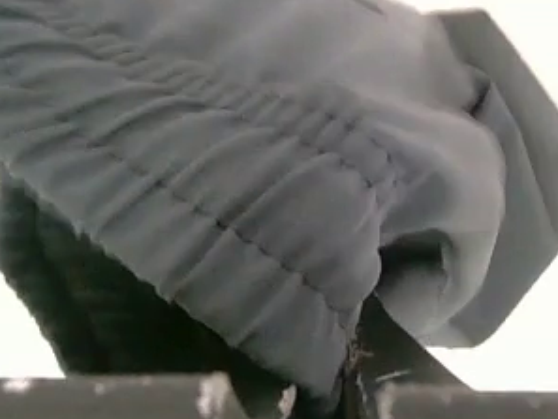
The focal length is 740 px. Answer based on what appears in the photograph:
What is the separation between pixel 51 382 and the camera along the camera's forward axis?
0.124 feet

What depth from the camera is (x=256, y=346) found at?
3.95 inches

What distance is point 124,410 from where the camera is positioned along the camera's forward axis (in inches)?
1.46

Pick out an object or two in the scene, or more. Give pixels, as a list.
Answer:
- elastic waistband (158,81)

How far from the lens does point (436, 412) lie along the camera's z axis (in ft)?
0.12

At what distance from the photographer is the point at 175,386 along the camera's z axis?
0.121ft
